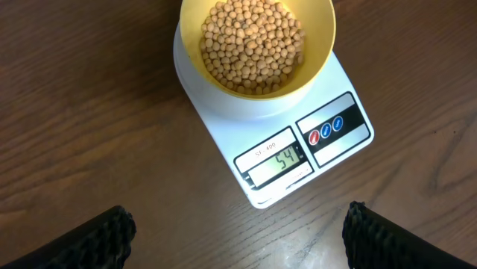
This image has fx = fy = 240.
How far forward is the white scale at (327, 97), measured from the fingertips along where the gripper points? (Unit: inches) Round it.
7in
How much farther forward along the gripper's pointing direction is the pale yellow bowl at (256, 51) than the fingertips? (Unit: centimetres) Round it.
15cm
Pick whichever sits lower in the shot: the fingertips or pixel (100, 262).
pixel (100, 262)
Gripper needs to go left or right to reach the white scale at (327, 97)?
right
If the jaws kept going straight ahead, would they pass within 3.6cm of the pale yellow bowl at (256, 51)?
no
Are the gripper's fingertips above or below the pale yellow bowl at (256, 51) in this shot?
below
